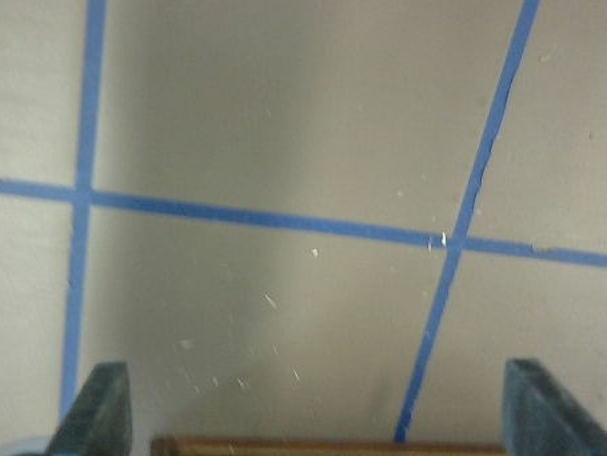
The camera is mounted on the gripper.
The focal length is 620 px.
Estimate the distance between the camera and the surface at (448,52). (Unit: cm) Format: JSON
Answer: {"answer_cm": 36.7}
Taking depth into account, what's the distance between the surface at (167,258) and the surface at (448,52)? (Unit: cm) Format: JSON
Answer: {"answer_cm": 20.9}
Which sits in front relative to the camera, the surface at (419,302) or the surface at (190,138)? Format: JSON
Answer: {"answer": "surface at (190,138)"}
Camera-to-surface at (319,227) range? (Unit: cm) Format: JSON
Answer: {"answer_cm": 39.5}
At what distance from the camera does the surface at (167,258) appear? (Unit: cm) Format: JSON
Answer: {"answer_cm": 38.4}
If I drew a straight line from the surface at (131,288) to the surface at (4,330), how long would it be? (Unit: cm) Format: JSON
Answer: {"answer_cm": 8.4}
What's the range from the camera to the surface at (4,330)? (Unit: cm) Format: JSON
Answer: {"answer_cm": 38.4}
